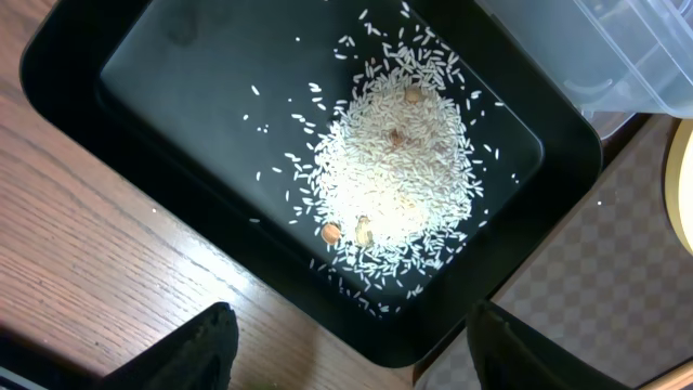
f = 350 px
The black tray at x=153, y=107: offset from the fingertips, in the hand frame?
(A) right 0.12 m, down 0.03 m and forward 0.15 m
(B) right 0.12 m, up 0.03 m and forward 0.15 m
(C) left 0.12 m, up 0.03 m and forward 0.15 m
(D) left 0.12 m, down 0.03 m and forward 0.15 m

C

